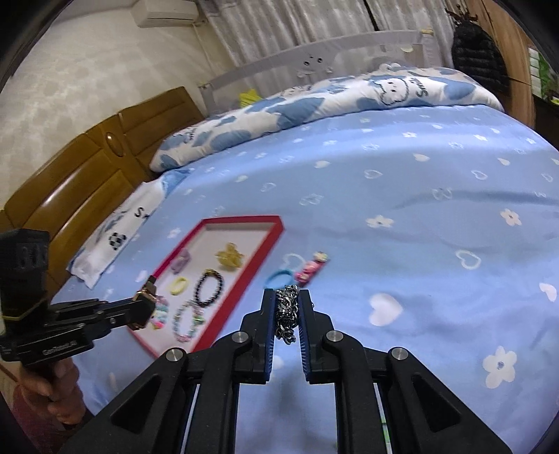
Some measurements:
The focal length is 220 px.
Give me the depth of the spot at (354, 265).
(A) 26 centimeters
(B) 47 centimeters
(A) 26 centimeters
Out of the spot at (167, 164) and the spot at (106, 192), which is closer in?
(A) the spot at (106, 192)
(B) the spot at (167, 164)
(A) the spot at (106, 192)
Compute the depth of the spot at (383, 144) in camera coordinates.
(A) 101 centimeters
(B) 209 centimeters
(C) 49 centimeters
(C) 49 centimeters
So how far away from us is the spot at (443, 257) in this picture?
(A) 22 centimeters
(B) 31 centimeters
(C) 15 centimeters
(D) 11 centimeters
(A) 22 centimeters
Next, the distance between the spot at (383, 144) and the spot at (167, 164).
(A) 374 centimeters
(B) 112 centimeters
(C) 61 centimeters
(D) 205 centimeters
(B) 112 centimeters
